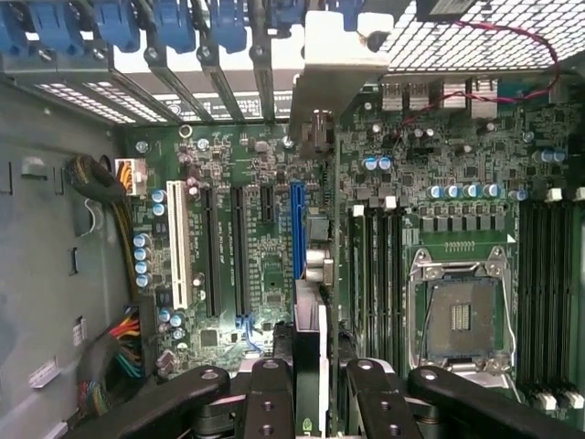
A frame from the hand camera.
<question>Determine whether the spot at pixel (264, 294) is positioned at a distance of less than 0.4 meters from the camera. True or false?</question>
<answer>True</answer>
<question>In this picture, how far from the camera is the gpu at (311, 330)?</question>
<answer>0.121 meters</answer>
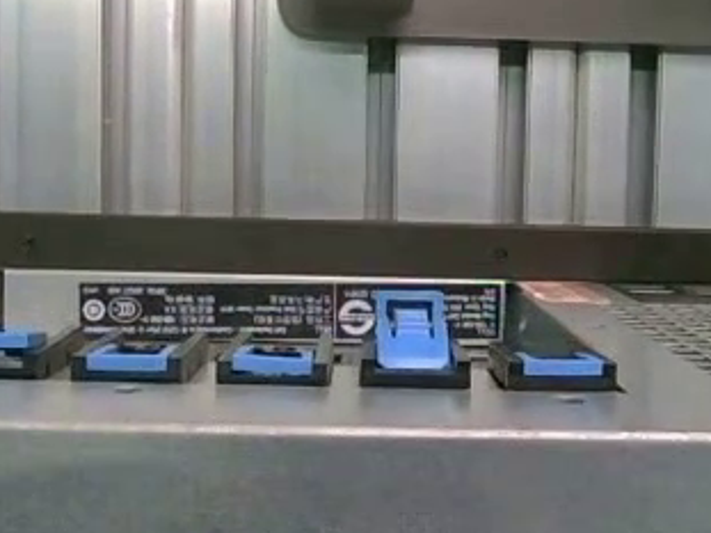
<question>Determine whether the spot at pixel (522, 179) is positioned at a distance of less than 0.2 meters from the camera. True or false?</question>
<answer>False</answer>
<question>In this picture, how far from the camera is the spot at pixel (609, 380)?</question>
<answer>0.125 meters</answer>
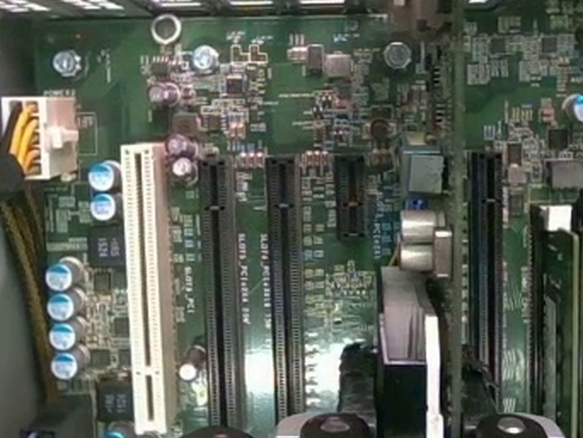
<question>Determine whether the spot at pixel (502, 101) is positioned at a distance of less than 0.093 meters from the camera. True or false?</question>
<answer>False</answer>
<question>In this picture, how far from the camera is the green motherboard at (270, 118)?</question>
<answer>0.205 meters</answer>
